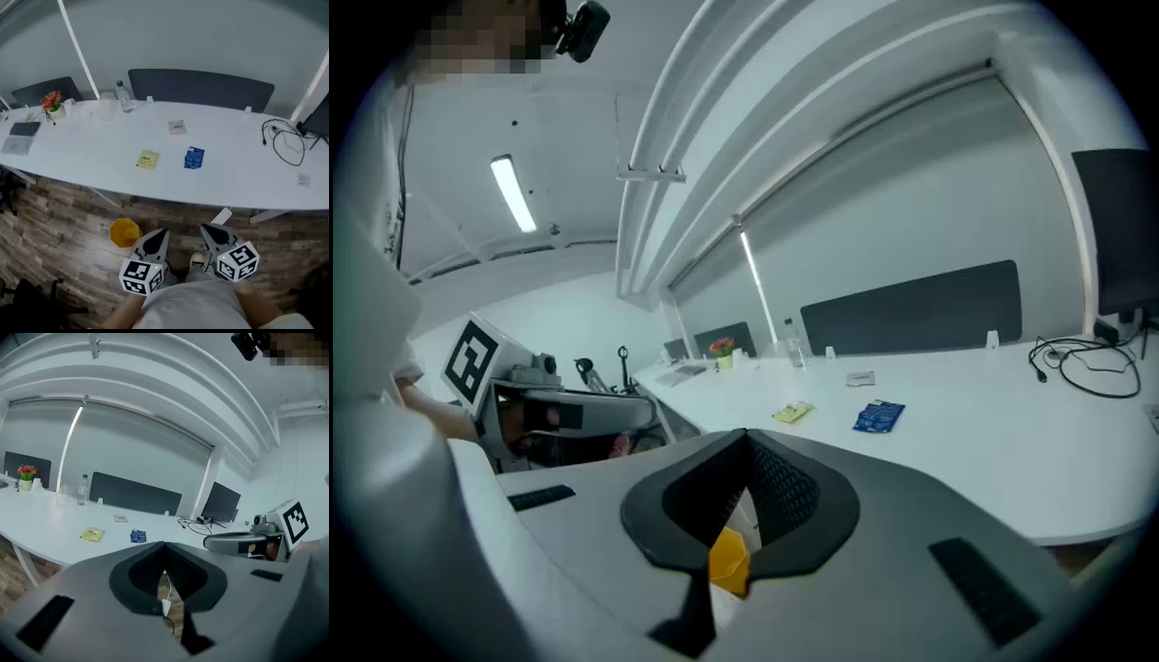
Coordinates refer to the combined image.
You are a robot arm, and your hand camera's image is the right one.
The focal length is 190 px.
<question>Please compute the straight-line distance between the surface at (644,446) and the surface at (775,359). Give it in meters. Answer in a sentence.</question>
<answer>The straight-line distance between the surface at (644,446) and the surface at (775,359) is 1.892 meters.</answer>
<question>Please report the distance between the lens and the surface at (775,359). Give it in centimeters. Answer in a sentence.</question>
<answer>The surface at (775,359) has a depth from the camera of 107.2 centimeters.</answer>
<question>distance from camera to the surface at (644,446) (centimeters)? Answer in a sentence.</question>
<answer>The camera is separated from the surface at (644,446) by 187.6 centimeters.</answer>
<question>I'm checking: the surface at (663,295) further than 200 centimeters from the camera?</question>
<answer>yes</answer>
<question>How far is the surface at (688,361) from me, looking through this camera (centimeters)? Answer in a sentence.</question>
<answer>The surface at (688,361) has a depth from the camera of 200.2 centimeters.</answer>
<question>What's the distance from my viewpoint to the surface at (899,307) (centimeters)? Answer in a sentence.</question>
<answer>The depth of the surface at (899,307) is 55.0 centimeters.</answer>
